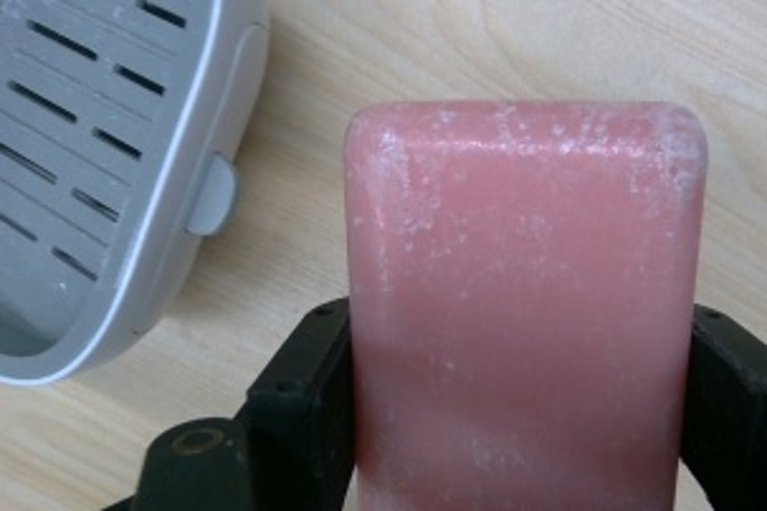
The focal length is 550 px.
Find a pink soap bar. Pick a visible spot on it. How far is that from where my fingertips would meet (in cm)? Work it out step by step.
Where the fingertips would meet: at (508, 335), depth ~ 11.2 cm
Pink soap bar: at (522, 203), depth ~ 7.3 cm
Forward = object depth - fingertip depth = 7.3 - 11.2 = -3.9 cm
Right of the fingertips ~ -0.1 cm
Down from the fingertips ~ -2.0 cm
Distance = sqrt(forward**2 + right**2 + down**2) = sqrt((-3.9)**2 + (-0.1)**2 + (-2.0)**2) = 4.4 cm
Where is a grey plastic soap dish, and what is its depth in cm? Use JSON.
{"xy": [94, 94], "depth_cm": 13.5}
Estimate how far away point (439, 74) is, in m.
0.166
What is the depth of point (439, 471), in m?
0.082
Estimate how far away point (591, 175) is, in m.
0.072
